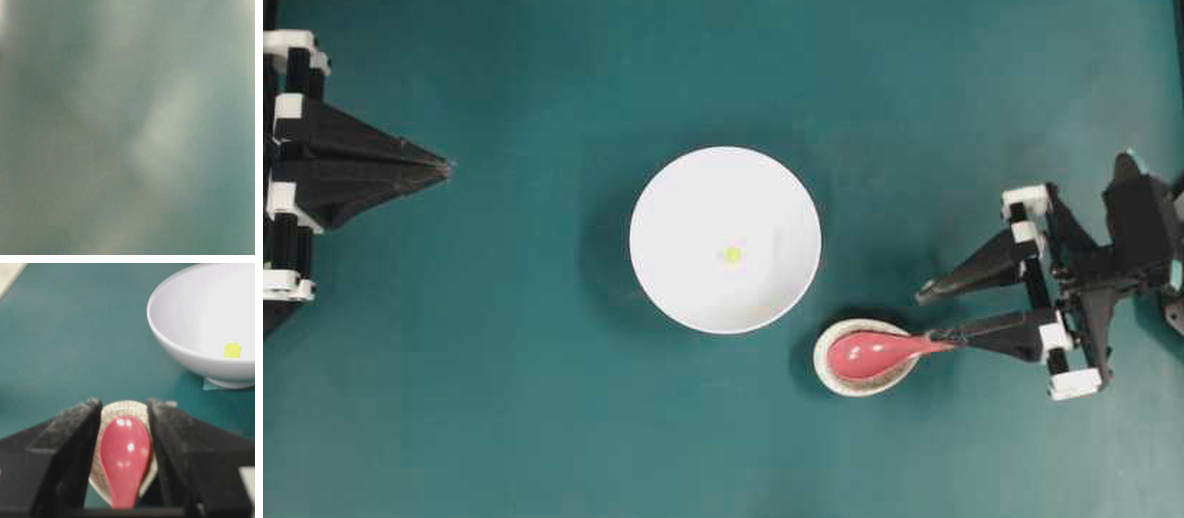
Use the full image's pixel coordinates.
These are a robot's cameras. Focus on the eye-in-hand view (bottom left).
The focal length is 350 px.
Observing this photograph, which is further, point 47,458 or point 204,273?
point 204,273

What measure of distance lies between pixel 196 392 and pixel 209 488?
0.815ft

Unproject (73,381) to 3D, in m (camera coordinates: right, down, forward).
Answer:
(-0.056, -0.009, 0.358)

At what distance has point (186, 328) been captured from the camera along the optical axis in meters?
0.348

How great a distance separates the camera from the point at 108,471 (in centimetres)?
25.3

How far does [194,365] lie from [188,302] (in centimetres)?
11.3

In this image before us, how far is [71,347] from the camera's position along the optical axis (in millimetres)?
401

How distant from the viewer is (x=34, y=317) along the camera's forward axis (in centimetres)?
46.1

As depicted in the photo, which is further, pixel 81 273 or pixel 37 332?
pixel 81 273

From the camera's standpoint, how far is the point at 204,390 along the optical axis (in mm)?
321

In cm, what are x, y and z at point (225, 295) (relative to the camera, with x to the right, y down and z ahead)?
(10.0, -9.8, 35.4)

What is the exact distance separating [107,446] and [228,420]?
106 millimetres

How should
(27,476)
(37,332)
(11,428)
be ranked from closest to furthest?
(27,476), (11,428), (37,332)

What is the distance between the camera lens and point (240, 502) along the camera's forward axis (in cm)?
7.3

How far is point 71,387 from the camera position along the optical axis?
0.352 metres

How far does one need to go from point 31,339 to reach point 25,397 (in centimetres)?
10.1

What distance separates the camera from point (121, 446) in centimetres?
26.9
